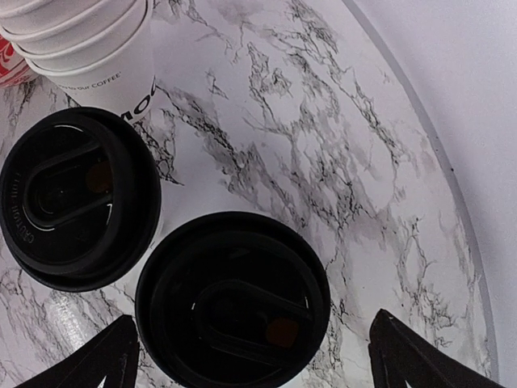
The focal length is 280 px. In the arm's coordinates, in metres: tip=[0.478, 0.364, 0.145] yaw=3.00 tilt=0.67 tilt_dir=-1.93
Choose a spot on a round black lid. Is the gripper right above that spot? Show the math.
Round black lid: pixel (234, 294)
Spot straight below the gripper: (250, 325)
Error right in the picture: about -0.006 m
Error up in the picture: about 0.014 m
Picture right, in the arm's axes = (cos(yaw), sin(yaw)) = (cos(3.00), sin(3.00)) = (-0.990, 0.141)
Picture up, in the arm's axes = (-sin(yaw), cos(yaw)) = (-0.141, -0.990)
Move = error right * picture right + error up * picture up = -0.006 * (-0.990, 0.141) + 0.014 * (-0.141, -0.990) = (0.004, -0.015) m
Target = tip + move = (0.478, 0.364) + (0.004, -0.015) = (0.482, 0.349) m
Length of the move = sqrt(0.004^2 + (-0.015)^2) = 0.016 m
Lined up (within 0.02 m)? 0.016 < 0.02, so yes
